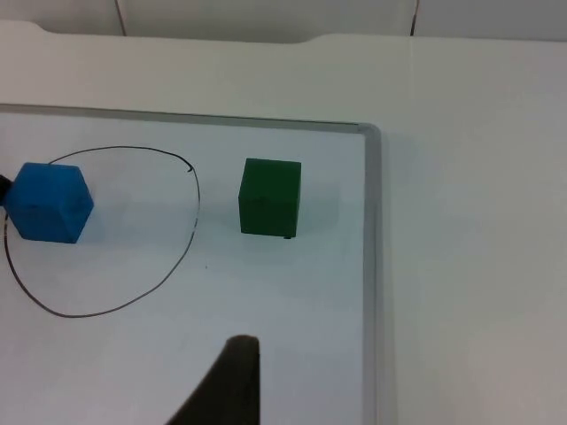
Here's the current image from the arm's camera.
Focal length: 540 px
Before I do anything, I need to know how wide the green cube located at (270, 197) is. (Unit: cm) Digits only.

5.1

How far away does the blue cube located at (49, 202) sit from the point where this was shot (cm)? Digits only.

44.5

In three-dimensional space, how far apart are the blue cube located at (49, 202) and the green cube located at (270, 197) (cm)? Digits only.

18.1

